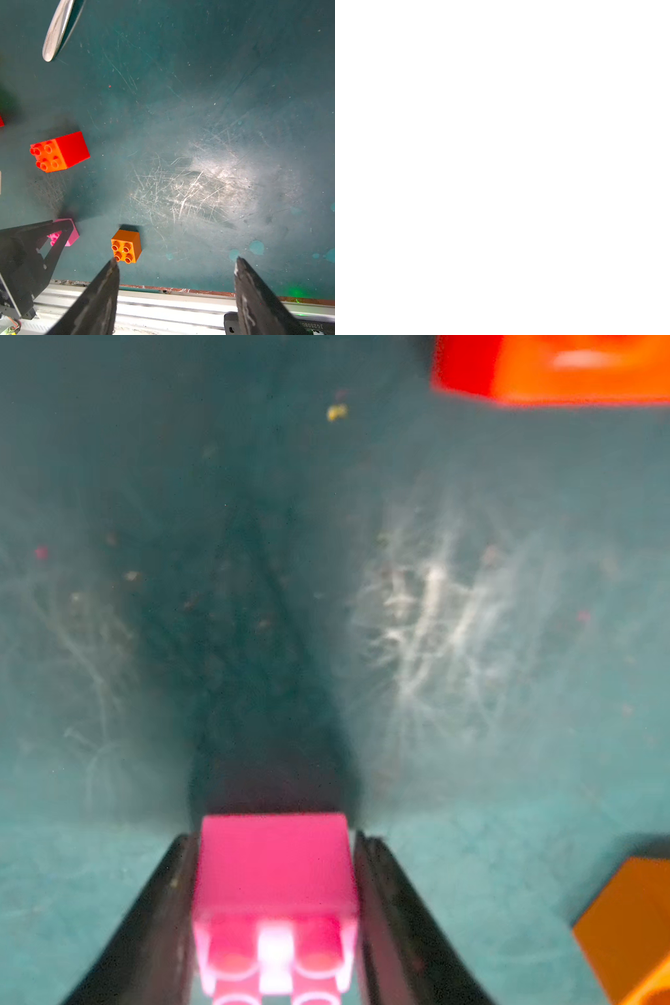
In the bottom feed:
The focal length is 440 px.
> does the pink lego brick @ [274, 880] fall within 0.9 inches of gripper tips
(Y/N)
Y.
